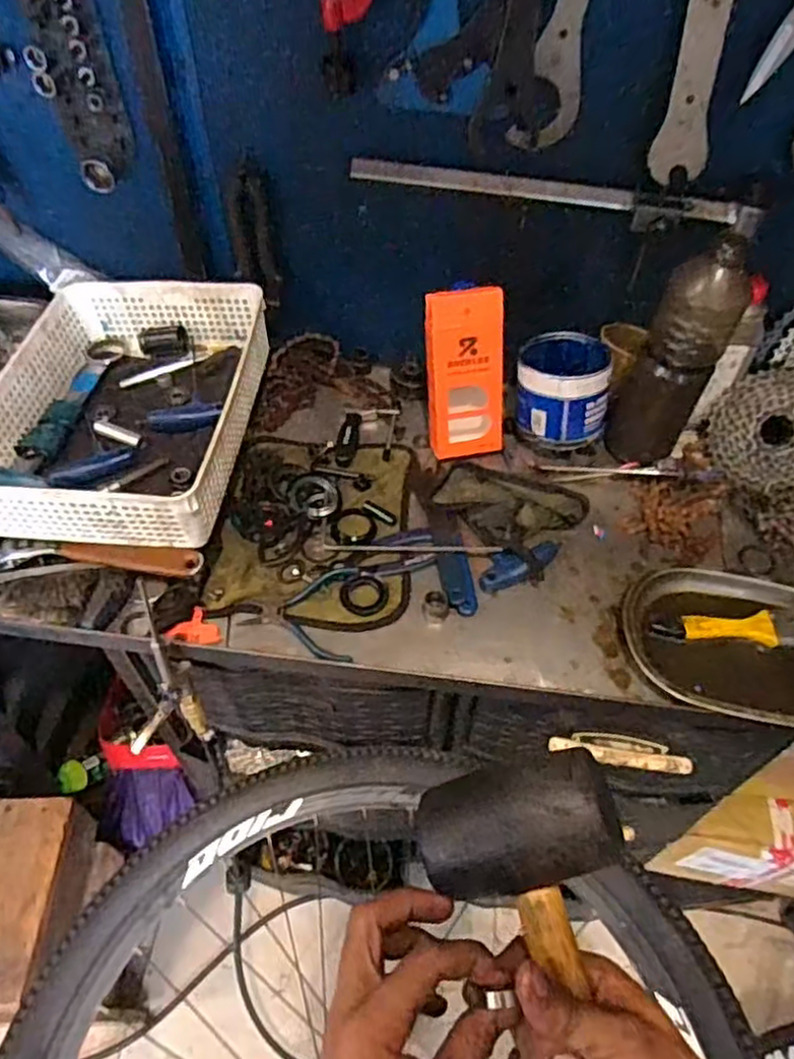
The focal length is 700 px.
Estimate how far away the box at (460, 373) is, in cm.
76.3
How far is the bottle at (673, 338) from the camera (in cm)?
71.6
